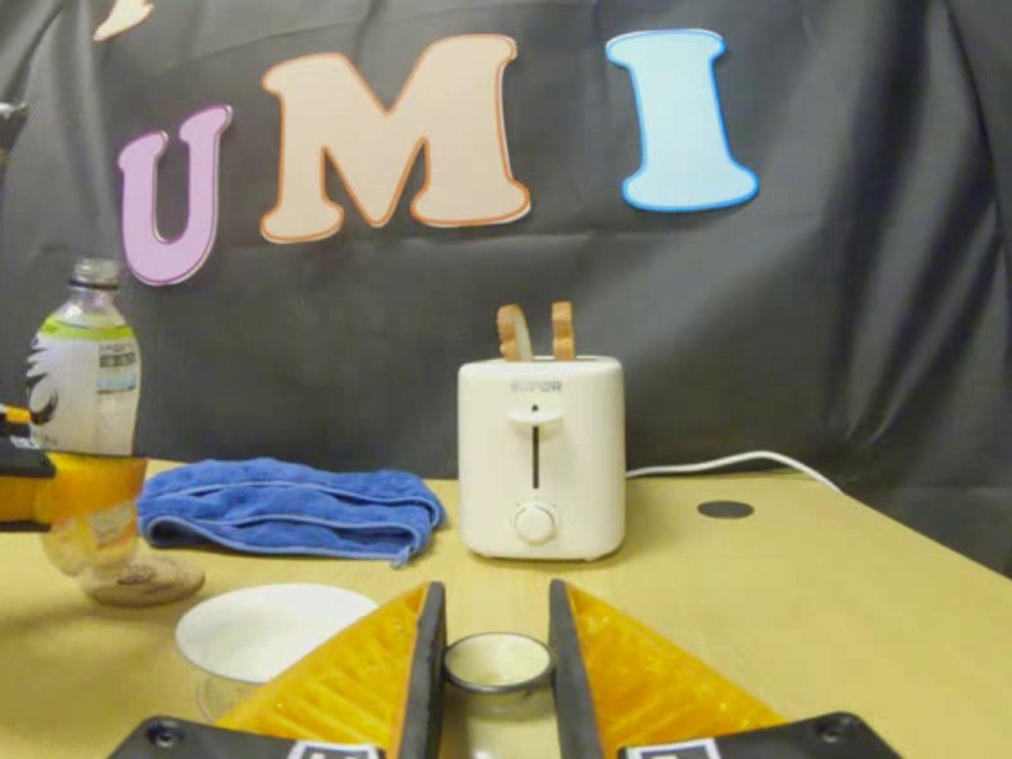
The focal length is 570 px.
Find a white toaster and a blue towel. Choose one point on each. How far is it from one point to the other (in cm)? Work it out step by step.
White toaster: at (545, 448), depth: about 42.3 cm
Blue towel: at (265, 507), depth: about 47.2 cm
Offset across the image: about 25.8 cm
Depth offset = 47.2 - 42.3 = 4.9 cm
Distance = sqrt(offset across the image^2 + depth offset^2) = sqrt(25.8^2 + 4.9^2) = 26.3 cm
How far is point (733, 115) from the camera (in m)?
0.69
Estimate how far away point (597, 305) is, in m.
0.75
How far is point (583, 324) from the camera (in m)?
0.76
